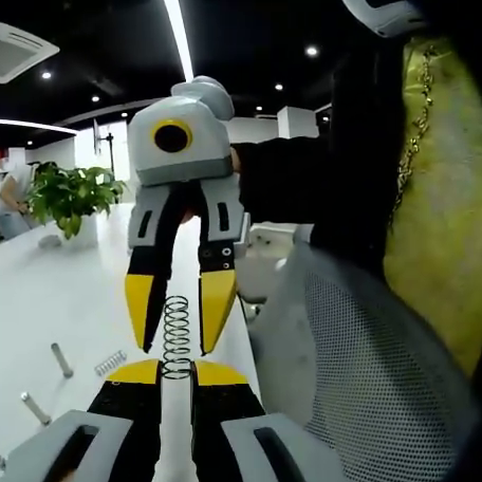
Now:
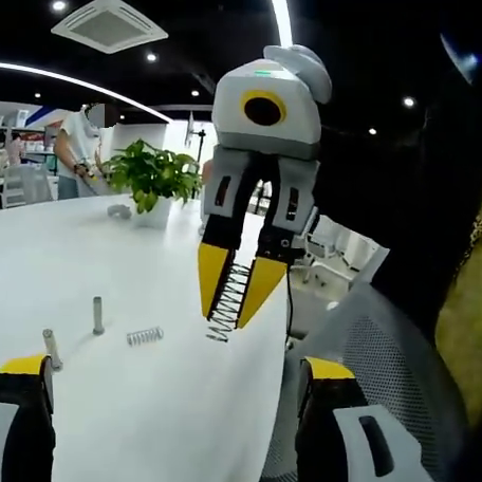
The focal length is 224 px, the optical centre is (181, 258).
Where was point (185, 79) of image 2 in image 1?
[83, 87]
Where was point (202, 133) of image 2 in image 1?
[110, 137]
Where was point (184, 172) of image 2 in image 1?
[99, 184]
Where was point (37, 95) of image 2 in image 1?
out of view
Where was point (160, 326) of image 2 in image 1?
[121, 349]
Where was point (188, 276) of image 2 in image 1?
hidden
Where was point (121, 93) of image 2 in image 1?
[24, 119]
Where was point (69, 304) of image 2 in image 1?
[33, 357]
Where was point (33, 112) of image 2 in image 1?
out of view
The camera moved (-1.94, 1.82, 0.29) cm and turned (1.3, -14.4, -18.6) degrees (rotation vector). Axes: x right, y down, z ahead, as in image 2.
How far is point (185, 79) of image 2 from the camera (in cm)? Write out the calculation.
In image 1: (83, 87)
Lens distortion: too large to triangulate
Estimated depth ≈ 334.3 cm
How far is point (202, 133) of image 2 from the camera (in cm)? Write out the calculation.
In image 1: (110, 137)
Lens distortion: too large to triangulate
Estimated depth ≈ 198.4 cm
